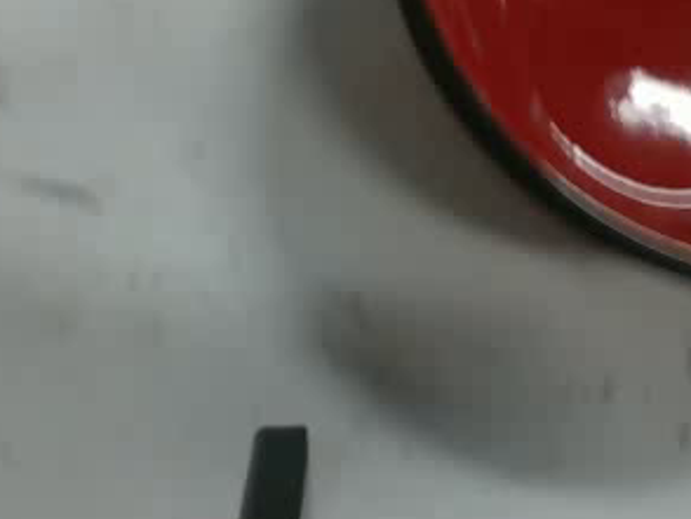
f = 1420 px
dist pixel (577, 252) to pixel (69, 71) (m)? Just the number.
0.117
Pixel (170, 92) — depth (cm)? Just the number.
30.9
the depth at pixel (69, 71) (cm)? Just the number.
30.8
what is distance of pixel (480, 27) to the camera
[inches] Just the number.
12.0
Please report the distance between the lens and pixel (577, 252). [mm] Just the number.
312
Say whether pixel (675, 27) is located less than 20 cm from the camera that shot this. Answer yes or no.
no
